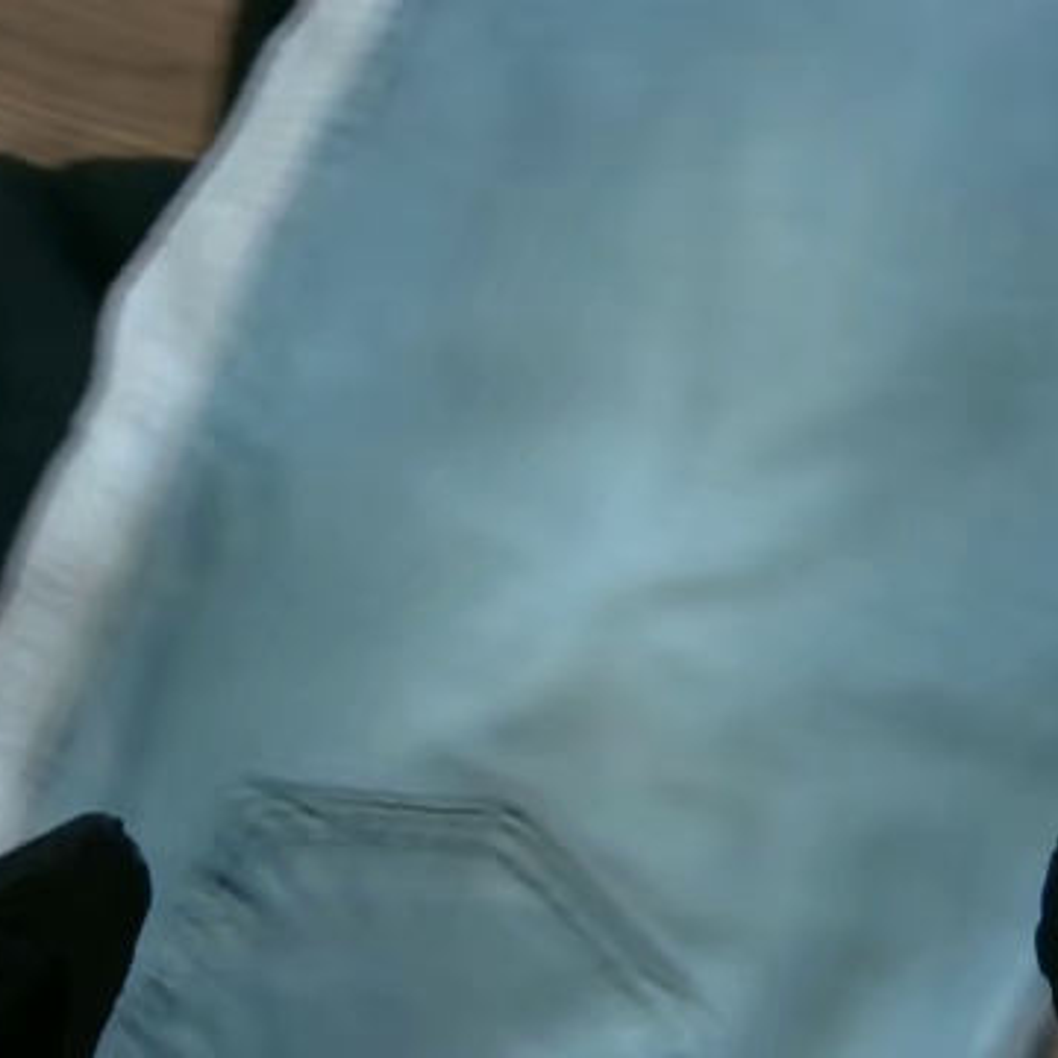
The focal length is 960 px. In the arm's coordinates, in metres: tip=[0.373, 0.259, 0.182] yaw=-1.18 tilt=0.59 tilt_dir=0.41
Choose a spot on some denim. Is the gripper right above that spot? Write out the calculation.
Denim: at (627, 665)
Going straight down, the gripper lands at: (597, 744)
Offset right in the image ≈ 0.007 m
Offset up in the image ≈ 0.019 m
Image right, in the arm's axes = (cos(yaw), sin(yaw)) = (cos(-1.18), sin(-1.18)) = (0.381, -0.925)
Image up, in the arm's axes = (-sin(yaw), cos(yaw)) = (0.925, 0.381)
Move = offset right · image right + offset up · image up = 0.007 · (0.381, -0.925) + 0.019 · (0.925, 0.381) = (0.020, 0.001) m
New position = tip + move = (0.373, 0.259) + (0.020, 0.001) = (0.393, 0.260) m
Length of the move = √(0.020² + 0.001²) = 0.02002 m
Lined up (within 0.02 m)? 0.02002 ≥ 0.02, so no
